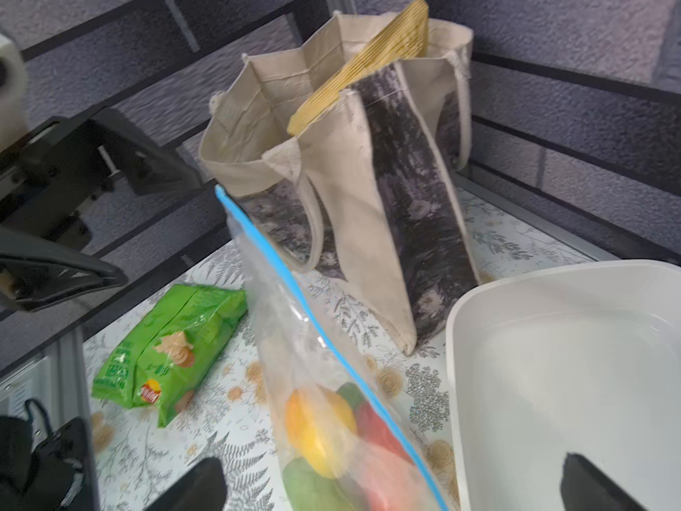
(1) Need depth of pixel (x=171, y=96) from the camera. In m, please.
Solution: 0.654 meters
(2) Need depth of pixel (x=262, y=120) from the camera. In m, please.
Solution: 0.494 meters
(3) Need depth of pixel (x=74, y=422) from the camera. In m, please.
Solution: 0.585 meters
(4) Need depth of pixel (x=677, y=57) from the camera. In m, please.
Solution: 0.317 meters
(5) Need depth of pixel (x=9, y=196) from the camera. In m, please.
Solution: 0.255 meters
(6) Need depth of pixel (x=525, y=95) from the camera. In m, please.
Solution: 0.479 meters
